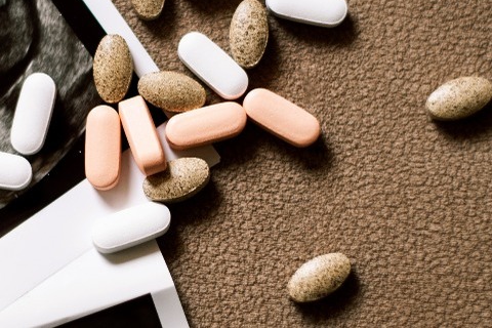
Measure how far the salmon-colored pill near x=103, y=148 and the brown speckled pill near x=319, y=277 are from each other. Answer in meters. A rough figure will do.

0.06 metres

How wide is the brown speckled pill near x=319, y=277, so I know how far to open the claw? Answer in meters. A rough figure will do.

0.01 metres

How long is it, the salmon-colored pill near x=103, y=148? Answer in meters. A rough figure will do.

0.02 metres

